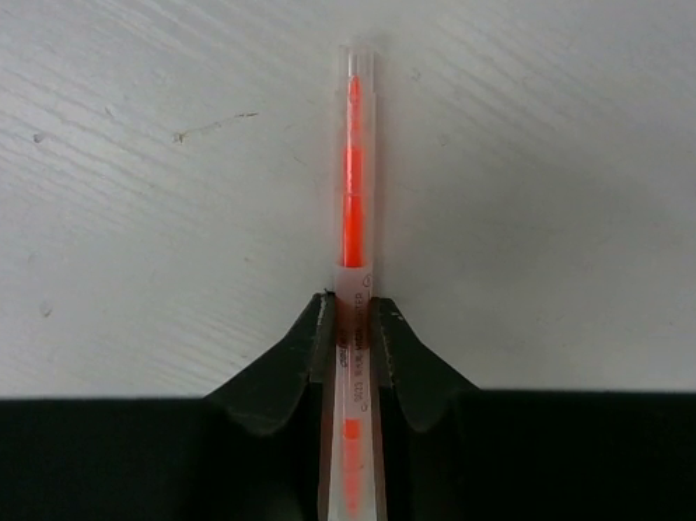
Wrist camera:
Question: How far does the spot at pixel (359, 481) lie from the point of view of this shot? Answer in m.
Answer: 0.183m.

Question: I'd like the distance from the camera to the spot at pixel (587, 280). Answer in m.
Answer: 0.151m.

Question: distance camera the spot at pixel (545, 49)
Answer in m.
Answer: 0.123m.

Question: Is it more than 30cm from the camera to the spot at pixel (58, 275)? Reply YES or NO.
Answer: NO.

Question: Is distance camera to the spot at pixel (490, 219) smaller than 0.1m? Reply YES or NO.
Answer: NO.

